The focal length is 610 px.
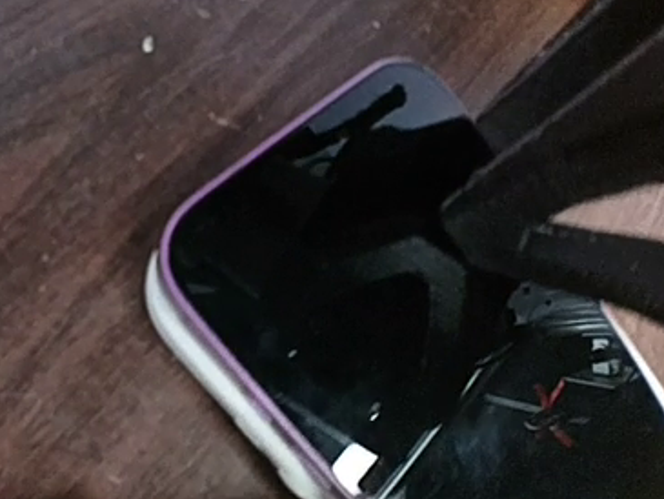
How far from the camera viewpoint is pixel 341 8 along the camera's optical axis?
0.476 ft

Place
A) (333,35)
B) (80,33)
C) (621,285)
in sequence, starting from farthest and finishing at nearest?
(333,35) → (80,33) → (621,285)

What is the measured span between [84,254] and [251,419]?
0.141ft

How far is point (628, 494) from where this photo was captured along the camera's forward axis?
122mm

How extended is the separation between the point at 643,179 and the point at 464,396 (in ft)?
0.188

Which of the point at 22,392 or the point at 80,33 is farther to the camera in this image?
the point at 80,33

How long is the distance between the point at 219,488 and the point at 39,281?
0.050 m

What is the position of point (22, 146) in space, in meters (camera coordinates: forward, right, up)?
(0.107, -0.060, 0.020)

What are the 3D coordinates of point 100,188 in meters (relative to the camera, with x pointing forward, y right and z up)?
(0.111, -0.044, 0.012)

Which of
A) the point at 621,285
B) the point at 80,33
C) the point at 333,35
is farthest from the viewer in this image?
the point at 333,35

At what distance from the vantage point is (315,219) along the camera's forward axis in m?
0.107

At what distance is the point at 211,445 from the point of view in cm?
10.6

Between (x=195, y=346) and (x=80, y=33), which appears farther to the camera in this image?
(x=80, y=33)

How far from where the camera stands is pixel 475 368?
11.3cm

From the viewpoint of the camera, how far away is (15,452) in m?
0.092

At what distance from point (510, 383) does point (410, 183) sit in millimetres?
44

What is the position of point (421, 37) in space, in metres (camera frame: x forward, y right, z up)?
(0.152, 0.024, 0.055)

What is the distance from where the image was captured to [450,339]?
0.112 metres

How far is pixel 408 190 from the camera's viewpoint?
116 millimetres

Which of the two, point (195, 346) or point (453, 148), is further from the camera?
point (453, 148)

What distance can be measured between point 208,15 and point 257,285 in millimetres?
68

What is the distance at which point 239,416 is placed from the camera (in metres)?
0.103
